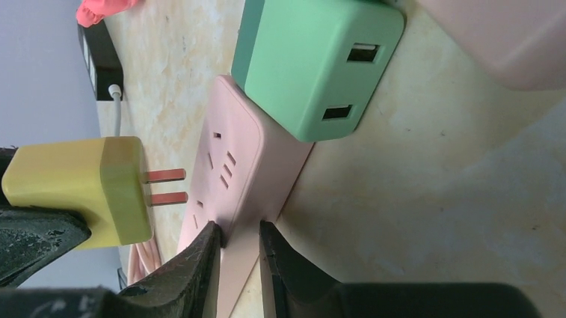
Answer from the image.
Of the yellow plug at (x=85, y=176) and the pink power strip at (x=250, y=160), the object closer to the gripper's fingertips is the pink power strip.
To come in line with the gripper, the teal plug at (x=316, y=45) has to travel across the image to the left.
